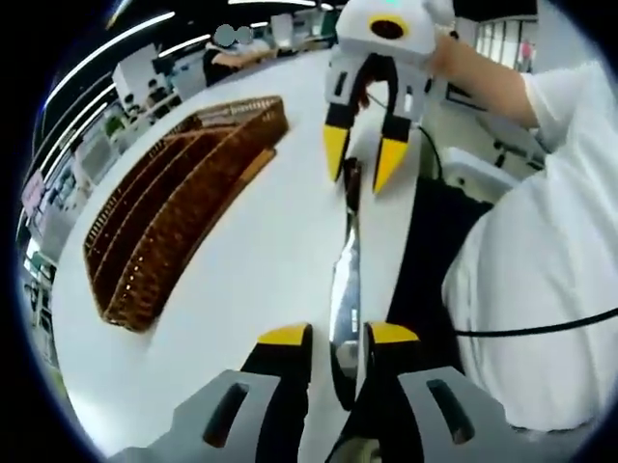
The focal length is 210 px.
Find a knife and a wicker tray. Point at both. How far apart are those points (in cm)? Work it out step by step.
Knife: at (344, 333), depth ~ 12.2 cm
Wicker tray: at (164, 235), depth ~ 13.8 cm
Offset across the image ~ 16.8 cm
Depth offset = 13.8 - 12.2 = 1.6 cm
Distance = sqrt(offset across the image**2 + depth offset**2) = sqrt(16.8**2 + 1.6**2) = 16.9 cm
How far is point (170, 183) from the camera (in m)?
0.194
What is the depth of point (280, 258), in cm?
15.5
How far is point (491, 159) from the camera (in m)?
1.169
